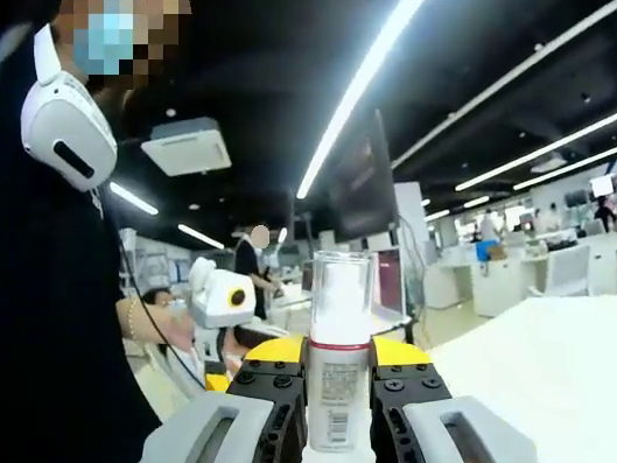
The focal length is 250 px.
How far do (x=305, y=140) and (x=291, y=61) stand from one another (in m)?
1.419

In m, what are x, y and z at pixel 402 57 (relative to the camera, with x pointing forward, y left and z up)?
(1.888, -0.888, 1.754)

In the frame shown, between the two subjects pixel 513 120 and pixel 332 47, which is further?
pixel 513 120

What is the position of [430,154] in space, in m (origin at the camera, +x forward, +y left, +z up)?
(3.905, -2.185, 1.400)

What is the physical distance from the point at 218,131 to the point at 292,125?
3.262ft

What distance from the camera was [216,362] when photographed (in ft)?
0.699

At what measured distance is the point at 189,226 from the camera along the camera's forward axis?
5298mm

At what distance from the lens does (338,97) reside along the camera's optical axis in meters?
2.482

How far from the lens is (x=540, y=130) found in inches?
101.09

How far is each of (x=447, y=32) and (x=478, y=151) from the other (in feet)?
9.697

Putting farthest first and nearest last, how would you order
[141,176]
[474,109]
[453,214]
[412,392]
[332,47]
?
[453,214] > [141,176] > [474,109] > [332,47] > [412,392]

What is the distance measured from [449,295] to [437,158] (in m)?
2.558

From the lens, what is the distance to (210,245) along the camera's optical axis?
598.0cm

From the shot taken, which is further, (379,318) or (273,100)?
(273,100)

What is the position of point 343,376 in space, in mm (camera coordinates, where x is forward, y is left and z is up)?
(98, -14, -67)

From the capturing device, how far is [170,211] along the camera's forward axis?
516.4cm

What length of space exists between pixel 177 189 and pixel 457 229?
6034 mm

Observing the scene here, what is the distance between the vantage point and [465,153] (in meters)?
3.767

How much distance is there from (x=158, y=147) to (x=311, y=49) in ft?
6.386

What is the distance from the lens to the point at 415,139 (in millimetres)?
3560

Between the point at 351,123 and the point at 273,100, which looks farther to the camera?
the point at 351,123

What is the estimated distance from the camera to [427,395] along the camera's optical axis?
0.058m

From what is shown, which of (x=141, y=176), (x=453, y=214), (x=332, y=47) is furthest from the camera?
(x=453, y=214)
